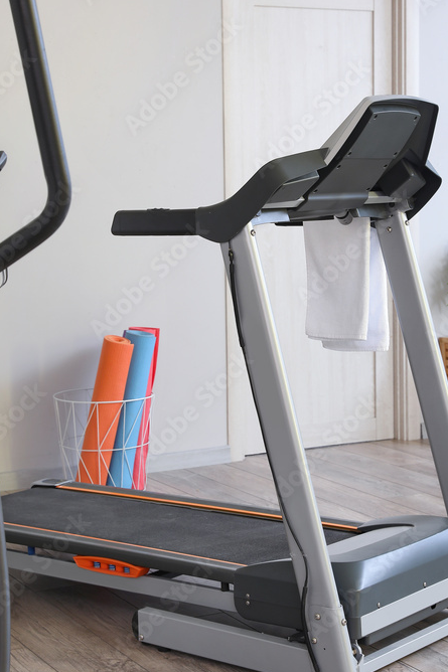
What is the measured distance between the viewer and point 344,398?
4757 millimetres

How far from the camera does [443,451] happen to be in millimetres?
2631

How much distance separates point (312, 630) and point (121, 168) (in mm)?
2422

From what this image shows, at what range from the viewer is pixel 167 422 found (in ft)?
14.2

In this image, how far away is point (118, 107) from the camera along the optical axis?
412cm

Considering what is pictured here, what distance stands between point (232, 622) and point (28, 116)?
2245 mm

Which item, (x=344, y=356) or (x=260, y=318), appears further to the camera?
(x=344, y=356)

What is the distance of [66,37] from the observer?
4007 millimetres

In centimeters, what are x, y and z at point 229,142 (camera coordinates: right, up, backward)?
(2, 83, -432)

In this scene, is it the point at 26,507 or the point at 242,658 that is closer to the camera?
the point at 242,658

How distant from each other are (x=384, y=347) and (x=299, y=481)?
420 millimetres

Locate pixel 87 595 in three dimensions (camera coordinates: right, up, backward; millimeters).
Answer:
(-390, -737, -2930)

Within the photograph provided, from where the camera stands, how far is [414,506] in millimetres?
3659

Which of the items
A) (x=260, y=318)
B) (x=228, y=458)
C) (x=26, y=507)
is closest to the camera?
(x=260, y=318)

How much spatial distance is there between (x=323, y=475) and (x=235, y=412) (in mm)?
509

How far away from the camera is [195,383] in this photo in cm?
438

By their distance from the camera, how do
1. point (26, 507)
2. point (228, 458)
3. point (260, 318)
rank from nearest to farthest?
point (260, 318) → point (26, 507) → point (228, 458)

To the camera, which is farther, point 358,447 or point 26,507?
point 358,447

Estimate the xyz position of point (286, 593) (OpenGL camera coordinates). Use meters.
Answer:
(0.14, -0.57, -2.28)

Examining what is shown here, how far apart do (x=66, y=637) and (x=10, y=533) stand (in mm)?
376

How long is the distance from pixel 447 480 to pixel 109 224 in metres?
2.00

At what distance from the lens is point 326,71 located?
4.56 m

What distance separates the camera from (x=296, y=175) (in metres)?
2.12
